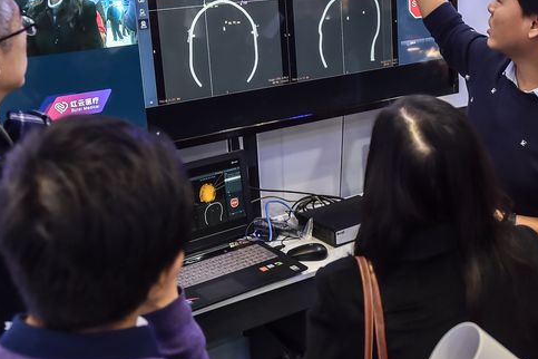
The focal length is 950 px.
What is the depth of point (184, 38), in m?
2.523
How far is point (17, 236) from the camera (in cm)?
128.5
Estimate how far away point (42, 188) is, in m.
1.287
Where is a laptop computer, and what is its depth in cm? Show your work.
Location: (226, 236)
Opposite edges: (215, 156), (234, 296)
Size in the image = sqrt((234 - 215)^2 + (296 - 156)^2) = 141 px
Actual size ≈ 37.7 cm
Distance = focal length * actual size / size in the image = 950 * 37.7 / 141 = 254.0 cm
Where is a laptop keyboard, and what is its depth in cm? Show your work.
Location: (223, 264)
Opposite edges: (177, 279), (270, 251)
Size in the image = sqrt((270 - 177)^2 + (279 - 251)^2) = 97 px
Actual size ≈ 25.4 cm
Distance = focal length * actual size / size in the image = 950 * 25.4 / 97 = 248.8 cm
